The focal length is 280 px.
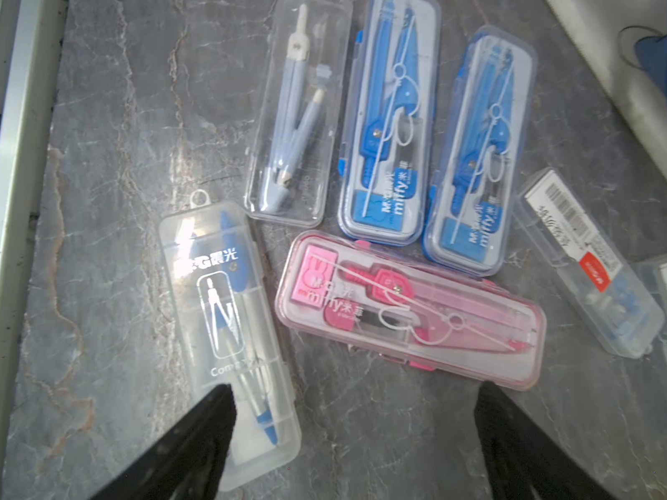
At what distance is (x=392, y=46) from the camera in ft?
0.574

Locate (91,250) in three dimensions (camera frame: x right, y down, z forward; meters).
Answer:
(-0.127, 0.000, 0.156)

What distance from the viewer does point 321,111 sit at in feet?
0.587

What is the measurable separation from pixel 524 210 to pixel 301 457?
0.622ft

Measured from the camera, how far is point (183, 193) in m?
0.164

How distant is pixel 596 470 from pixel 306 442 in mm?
186

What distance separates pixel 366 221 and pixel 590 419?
191 mm

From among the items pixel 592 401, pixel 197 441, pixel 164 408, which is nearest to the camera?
pixel 197 441

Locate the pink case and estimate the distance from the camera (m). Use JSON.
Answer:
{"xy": [412, 311], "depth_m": 0.157}

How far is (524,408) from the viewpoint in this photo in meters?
0.173

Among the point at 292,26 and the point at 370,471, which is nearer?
the point at 370,471

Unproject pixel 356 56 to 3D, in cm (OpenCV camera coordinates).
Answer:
(1.6, -11.6, 17.8)

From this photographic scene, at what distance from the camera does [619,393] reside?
0.593ft

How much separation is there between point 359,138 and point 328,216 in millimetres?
48

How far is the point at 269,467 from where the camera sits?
0.137 meters

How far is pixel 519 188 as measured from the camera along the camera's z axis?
18.9cm

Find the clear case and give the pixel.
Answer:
[224,329]

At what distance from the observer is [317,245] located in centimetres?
15.6

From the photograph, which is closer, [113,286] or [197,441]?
[197,441]
